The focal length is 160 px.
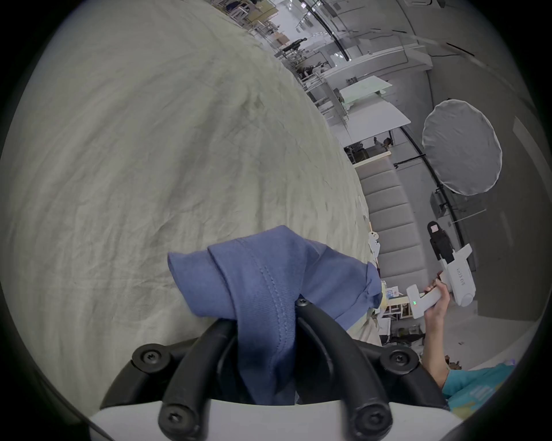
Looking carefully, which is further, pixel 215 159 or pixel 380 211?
pixel 380 211

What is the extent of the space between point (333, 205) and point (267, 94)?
11.16 inches

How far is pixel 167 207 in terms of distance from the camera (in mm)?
82

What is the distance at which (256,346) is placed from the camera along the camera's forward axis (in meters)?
0.066

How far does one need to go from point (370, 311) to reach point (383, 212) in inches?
30.79

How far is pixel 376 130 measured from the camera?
7.463ft

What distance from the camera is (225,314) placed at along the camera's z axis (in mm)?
73

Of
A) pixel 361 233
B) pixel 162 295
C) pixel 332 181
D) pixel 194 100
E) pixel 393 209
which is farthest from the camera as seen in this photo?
pixel 393 209

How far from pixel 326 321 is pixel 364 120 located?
3.714m

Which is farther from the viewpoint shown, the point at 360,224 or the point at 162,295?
the point at 360,224

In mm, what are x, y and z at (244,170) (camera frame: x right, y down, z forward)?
(-29, -47, 146)

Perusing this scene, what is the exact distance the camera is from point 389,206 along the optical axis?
3.343 feet

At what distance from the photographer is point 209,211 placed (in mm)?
105

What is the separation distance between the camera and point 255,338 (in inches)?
2.66

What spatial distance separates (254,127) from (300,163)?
0.110 m

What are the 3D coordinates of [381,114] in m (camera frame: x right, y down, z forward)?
(2.087, -2.121, 2.344)

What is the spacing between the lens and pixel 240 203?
131 millimetres

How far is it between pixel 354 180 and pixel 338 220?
761 mm

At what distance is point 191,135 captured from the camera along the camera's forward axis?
0.105 m

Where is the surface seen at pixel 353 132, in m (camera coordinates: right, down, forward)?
(1.484, -1.710, 2.628)

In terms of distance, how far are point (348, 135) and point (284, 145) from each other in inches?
125.75

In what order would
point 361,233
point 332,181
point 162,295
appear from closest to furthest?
point 162,295 → point 332,181 → point 361,233
